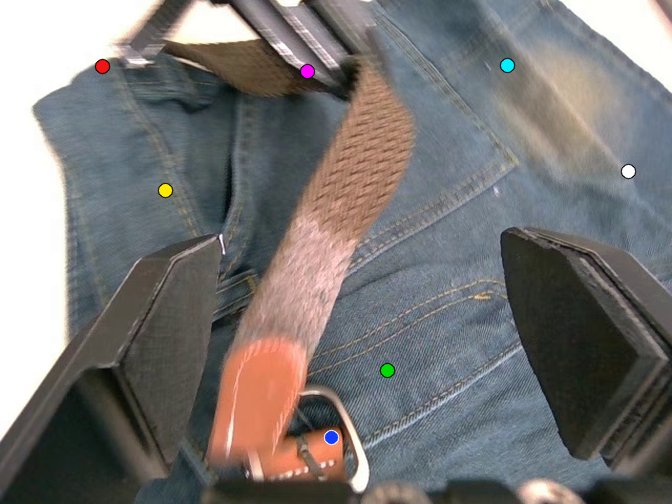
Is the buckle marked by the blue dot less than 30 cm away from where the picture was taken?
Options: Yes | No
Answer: Yes
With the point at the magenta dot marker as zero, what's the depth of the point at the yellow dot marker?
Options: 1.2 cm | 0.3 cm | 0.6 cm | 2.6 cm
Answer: 2.6 cm
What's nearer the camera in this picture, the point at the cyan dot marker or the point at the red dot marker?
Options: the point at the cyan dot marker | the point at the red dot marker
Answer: the point at the red dot marker
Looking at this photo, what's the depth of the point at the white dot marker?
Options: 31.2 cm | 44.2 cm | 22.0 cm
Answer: 31.2 cm
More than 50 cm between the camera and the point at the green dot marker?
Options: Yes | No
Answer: No
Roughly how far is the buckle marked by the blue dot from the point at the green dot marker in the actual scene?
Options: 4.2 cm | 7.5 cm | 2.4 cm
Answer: 4.2 cm
